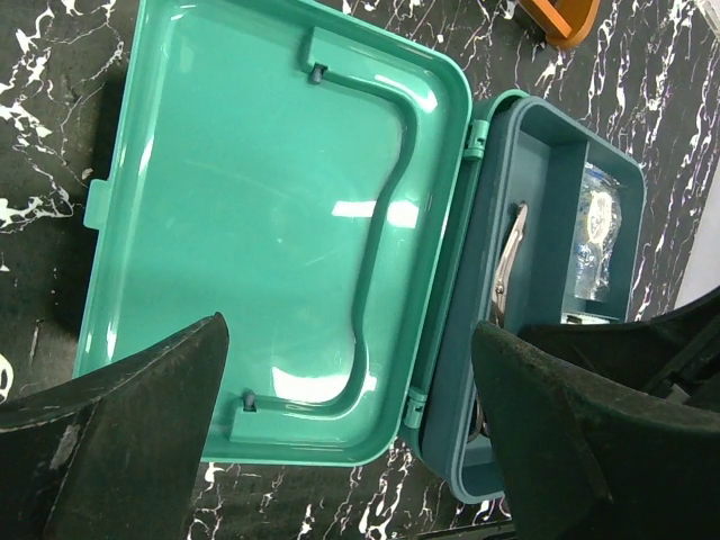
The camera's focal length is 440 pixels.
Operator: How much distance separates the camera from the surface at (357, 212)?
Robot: 23.6 cm.
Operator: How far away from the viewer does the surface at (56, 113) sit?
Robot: 23.0 cm.
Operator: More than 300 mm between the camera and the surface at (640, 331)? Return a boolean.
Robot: False
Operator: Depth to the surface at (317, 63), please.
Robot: 21.1 cm.
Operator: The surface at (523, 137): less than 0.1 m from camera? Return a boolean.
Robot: False
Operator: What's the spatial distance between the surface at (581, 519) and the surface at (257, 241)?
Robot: 17.9 cm.
